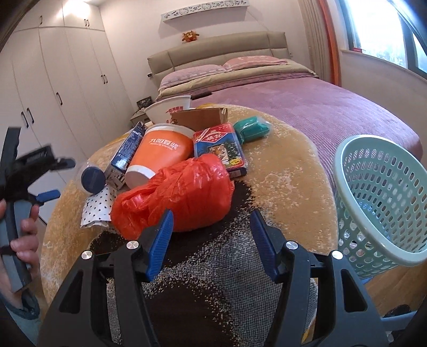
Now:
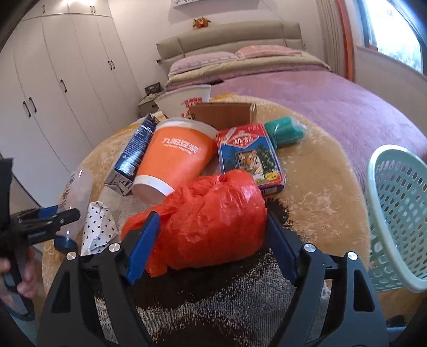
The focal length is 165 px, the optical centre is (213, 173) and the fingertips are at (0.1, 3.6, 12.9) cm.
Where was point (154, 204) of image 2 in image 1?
[141, 185]
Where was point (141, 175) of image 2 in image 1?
[131, 165]
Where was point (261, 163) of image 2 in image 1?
[227, 153]
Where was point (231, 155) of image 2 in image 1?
[204, 149]
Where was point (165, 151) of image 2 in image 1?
[152, 148]
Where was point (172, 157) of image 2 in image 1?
[157, 152]
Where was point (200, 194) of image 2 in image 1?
[177, 171]
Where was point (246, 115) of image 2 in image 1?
[217, 117]
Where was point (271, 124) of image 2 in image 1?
[239, 123]
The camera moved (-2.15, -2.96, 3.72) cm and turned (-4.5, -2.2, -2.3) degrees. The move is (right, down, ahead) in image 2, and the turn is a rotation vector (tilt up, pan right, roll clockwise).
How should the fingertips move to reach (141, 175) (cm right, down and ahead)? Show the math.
Same point in image 1: (131, 165)
Lens distortion: small
Without the rotation = (131, 165) rotated by (4.5, 2.2, 2.3) degrees = (139, 149)
Parallax in y = 149 - 175 = -26 px
Pixels from centre = 149 - 173 = -24 px
Depth = (focal length * move down - pixels from centre * move ahead) / parallax = (165 * (-2.96) - (-24) * 3.72) / (-26) = (-488.4 - (-89.28)) / (-26) = -399.12 / (-26) = 15.4 cm
Right of the camera ≈ -7.2 cm
Down from the camera ≈ 0.2 cm
Offset = (right, down, depth) - fingertips = (-7.2, 0.2, 15.4) - (0.1, 3.6, 12.9) = (-7.3, -3.4, 2.5) cm
Between the fingers? no
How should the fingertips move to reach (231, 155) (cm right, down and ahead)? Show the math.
Same point in image 1: (204, 149)
Lens distortion: small
Without the rotation = (204, 149) rotated by (4.5, 2.2, 2.3) degrees = (212, 135)
Parallax in y = 135 - 155 = -20 px
Pixels from centre = 135 - 173 = -38 px
Depth = (focal length * move down - pixels from centre * move ahead) / parallax = (165 * (-2.96) - (-38) * 3.72) / (-20) = (-488.4 - (-141.36)) / (-20) = -347.04 / (-20) = 17.4 cm
Right of the camera = (x - centre x) * depth / focal length = (231 - 213) * 17.4 / 165 = 1.9 cm
Down from the camera = (y - centre y) * depth / focal length = (155 - 173) * 17.4 / 165 = -1.9 cm
Offset = (right, down, depth) - fingertips = (1.9, -1.9, 17.4) - (0.1, 3.6, 12.9) = (1.8, -5.5, 4.5) cm
Between the fingers? no
